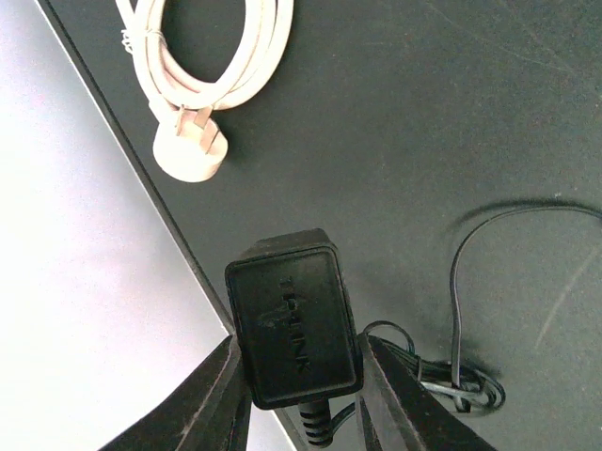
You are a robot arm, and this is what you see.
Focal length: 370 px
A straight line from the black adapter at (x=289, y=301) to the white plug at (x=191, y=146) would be 137 millimeters long.
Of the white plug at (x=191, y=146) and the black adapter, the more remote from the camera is the white plug.
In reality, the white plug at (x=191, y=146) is 38 millimeters wide.
